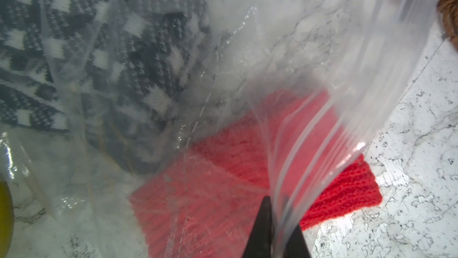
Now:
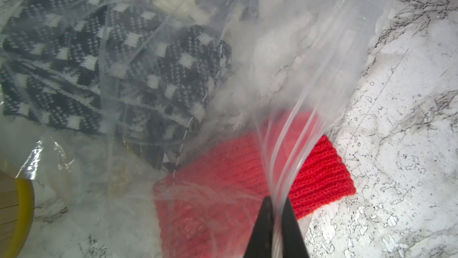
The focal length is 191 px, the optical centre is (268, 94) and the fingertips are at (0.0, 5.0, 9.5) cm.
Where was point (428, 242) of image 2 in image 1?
out of view
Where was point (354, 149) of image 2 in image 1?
[378, 150]
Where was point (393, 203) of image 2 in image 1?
[428, 221]
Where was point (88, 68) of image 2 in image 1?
[17, 48]
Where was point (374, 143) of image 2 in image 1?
[407, 143]
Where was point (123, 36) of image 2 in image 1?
out of view
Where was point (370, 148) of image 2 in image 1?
[401, 150]
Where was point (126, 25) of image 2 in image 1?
out of view
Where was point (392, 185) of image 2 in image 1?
[429, 198]
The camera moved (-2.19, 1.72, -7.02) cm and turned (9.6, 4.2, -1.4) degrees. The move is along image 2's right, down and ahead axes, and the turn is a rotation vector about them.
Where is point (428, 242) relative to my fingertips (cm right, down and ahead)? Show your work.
Match in image 1: out of view, so can't triangulate
Depth: about 22.7 cm
Right of the camera: about 19.1 cm
Down from the camera: about 16.5 cm
Offset = (right, down, depth) - fingertips = (19.1, 16.5, 22.7) - (0.0, 5.0, 9.5) = (19.1, 11.5, 13.2) cm
Would closing now pinch that exact spot? no
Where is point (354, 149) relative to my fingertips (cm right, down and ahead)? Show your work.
Match in image 1: (378, 150)
Lens distortion: small
Without the rotation = (378, 150) rotated by (-9.6, -4.2, 1.4) degrees = (365, 187)
Disparity in y = 187 - 149 = 38 px
Pixels from centre = 187 - 94 = 93 px
Depth = (focal length * move down - pixels from centre * move ahead) / disparity = (191 * 1.72 - 93 * (-7.02)) / 38 = (328.52 - (-652.86)) / 38 = 981.38 / 38 = 25.8 cm
Right of the camera: about 11.5 cm
Down from the camera: about 6.9 cm
Offset = (right, down, depth) - fingertips = (11.5, 6.9, 25.8) - (0.0, 5.0, 9.5) = (11.5, 1.9, 16.3) cm
Would closing now pinch that exact spot? no
